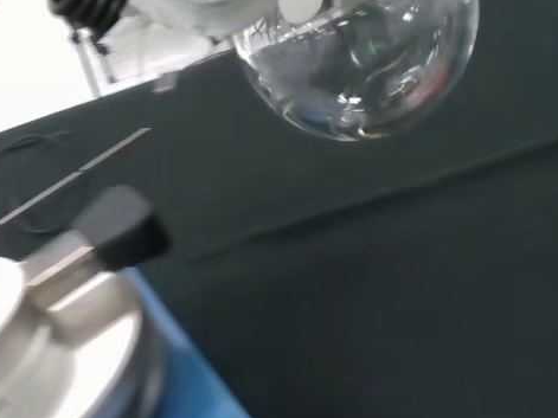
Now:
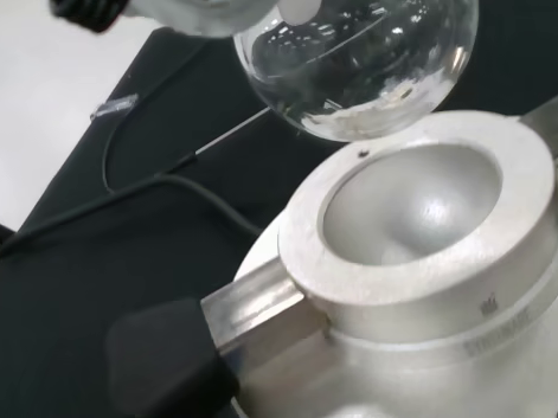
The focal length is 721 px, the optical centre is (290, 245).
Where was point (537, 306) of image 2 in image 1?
[14, 391]
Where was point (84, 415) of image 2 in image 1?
out of view
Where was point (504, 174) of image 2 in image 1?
out of view
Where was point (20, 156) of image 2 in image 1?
out of view
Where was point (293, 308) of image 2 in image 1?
out of view
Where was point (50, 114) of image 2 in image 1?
out of view
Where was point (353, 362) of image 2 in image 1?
out of view
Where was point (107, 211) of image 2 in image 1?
out of view
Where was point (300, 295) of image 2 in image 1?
out of view
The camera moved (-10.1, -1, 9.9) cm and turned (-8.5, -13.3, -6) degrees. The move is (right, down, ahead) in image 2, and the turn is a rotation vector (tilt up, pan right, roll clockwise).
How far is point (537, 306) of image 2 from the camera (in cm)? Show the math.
In image 1: (14, 391)
Lens distortion: small
With the camera's turn undone = (14, 391) rotated by (8.5, 13.3, 6) degrees = (189, 258)
Parallax in x = 189 − 537 = -348 px
Pixels from centre = 189 − 290 = -101 px
Depth = (focal length × move right − pixels from centre × move ahead) ÷ parallax = (721 × (-10.1) − (-101) × 9.9) ÷ (-348) = (-7282.1 − (-999.9)) ÷ (-348) = -6282.2 ÷ (-348) = 18.1 cm
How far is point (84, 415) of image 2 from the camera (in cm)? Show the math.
In image 1: out of view, so can't triangulate
Estimated depth ≈ 36.5 cm
